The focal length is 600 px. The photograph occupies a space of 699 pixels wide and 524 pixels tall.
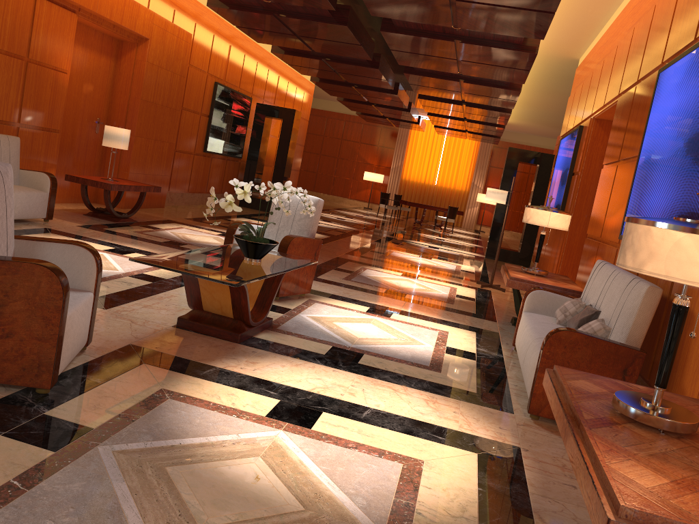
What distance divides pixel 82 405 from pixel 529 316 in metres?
3.48

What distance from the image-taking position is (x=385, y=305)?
6.18 metres

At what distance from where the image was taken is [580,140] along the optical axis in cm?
885

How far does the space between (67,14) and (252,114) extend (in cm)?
689

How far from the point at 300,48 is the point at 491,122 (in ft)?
22.4

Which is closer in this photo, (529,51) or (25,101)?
(25,101)

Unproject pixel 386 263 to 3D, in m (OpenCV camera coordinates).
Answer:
(0.58, 0.39, 9.45)

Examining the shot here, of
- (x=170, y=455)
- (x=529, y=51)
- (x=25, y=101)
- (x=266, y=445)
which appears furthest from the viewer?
(x=529, y=51)

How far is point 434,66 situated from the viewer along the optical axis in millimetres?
10138

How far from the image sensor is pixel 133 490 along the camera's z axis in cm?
213

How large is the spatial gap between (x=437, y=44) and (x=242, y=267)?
19.0 feet

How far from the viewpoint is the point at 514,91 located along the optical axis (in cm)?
1094

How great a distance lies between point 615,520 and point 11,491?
1836 millimetres

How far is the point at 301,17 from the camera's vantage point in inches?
341

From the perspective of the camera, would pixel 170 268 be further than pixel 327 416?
Yes

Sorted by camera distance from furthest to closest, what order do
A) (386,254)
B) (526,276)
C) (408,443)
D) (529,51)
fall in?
(386,254) > (529,51) > (526,276) > (408,443)

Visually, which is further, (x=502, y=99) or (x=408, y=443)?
(x=502, y=99)

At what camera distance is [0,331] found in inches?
103

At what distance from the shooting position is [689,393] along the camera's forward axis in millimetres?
3236

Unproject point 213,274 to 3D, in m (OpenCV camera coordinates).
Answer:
(-0.82, 0.22, 3.63)

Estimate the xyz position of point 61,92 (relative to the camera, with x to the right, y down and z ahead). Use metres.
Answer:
(-3.84, -1.94, 8.06)

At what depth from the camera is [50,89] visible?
25.8 feet

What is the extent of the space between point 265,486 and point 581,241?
23.4ft
